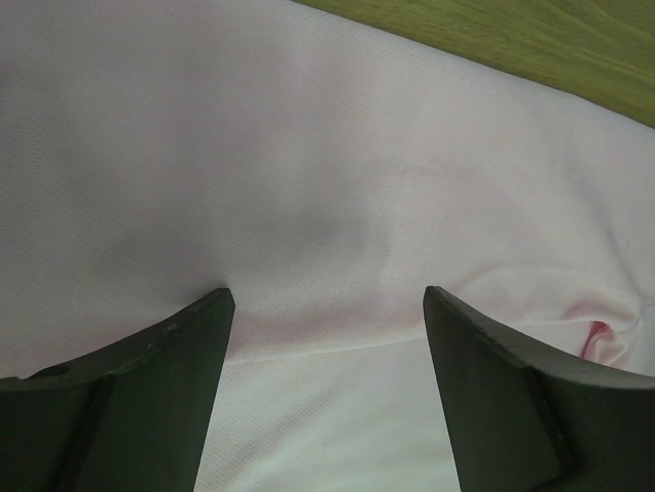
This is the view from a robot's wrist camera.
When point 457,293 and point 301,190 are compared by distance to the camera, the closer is point 301,190.
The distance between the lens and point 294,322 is 16.8 cm.
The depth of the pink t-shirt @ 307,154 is 15.1 cm.
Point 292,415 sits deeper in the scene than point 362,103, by 2.7 cm.
